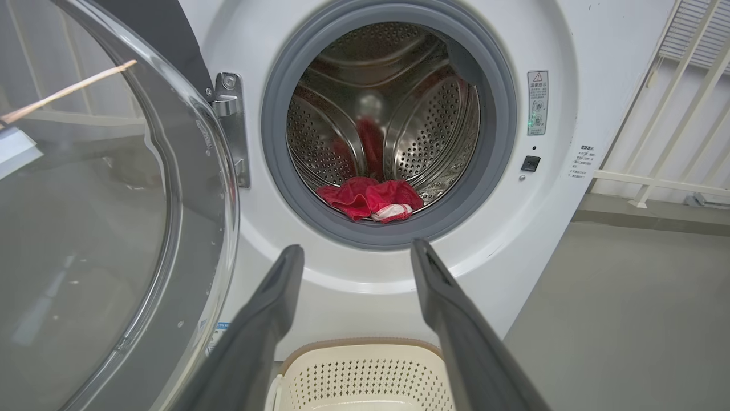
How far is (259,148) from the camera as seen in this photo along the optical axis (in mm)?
347

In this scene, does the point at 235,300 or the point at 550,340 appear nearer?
the point at 235,300

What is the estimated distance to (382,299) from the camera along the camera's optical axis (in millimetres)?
461

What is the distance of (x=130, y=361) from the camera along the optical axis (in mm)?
224

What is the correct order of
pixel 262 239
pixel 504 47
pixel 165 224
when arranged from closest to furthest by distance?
pixel 165 224 < pixel 504 47 < pixel 262 239

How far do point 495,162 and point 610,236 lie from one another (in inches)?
45.00

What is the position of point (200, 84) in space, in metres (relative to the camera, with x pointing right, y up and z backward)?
(-0.148, 0.107, -0.258)

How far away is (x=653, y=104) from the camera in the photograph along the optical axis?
1.075 m

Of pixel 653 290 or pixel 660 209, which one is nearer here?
pixel 653 290

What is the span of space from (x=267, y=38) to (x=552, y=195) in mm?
409

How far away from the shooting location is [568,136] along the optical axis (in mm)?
349

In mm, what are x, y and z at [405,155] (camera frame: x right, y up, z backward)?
(112, 108, -701)

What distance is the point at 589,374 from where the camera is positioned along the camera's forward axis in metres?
0.587

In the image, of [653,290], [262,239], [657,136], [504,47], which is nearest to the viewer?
[504,47]

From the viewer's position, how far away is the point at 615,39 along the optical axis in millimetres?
292

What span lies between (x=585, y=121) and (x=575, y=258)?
84.2 cm

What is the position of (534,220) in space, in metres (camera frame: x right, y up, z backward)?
(0.252, -0.031, -0.403)

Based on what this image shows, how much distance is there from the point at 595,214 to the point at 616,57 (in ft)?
3.888

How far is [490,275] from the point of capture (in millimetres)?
451

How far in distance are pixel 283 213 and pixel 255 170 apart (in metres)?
0.069

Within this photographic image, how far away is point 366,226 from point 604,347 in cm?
69.3

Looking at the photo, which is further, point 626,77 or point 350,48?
point 350,48

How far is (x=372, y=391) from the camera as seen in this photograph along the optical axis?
49.9 centimetres
